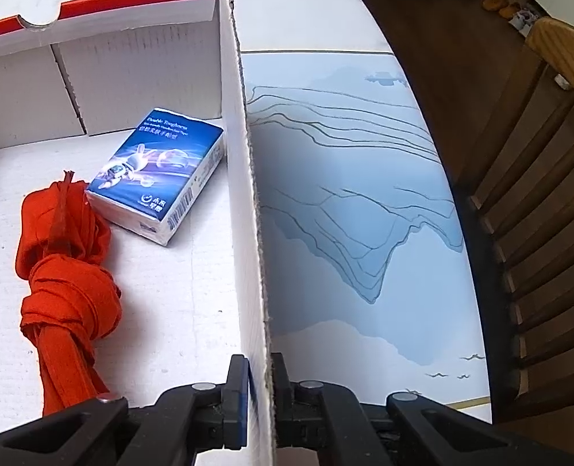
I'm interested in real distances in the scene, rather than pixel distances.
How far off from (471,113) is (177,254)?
4.543ft

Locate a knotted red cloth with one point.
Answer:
(66,276)

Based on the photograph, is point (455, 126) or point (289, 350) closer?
point (289, 350)

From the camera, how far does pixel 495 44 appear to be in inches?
64.15

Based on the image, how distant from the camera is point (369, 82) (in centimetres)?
30.1

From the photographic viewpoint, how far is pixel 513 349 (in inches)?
19.94

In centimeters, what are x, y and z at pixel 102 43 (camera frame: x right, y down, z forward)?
(-10.2, -10.9, 20.9)

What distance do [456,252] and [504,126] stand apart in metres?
0.442

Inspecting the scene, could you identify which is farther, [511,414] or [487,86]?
[487,86]

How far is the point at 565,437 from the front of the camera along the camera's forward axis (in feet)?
2.530

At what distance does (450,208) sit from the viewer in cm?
24.4

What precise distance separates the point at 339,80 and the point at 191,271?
17.9 centimetres

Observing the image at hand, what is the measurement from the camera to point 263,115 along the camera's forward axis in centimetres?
27.4

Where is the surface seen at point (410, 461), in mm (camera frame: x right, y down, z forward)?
(24, 42, 70)

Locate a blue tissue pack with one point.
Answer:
[158,176]

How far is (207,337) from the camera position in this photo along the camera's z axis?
19.6 cm

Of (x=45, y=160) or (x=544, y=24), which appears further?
(x=544, y=24)

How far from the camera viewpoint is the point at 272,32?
0.332 metres

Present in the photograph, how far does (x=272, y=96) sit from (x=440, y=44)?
1.587m
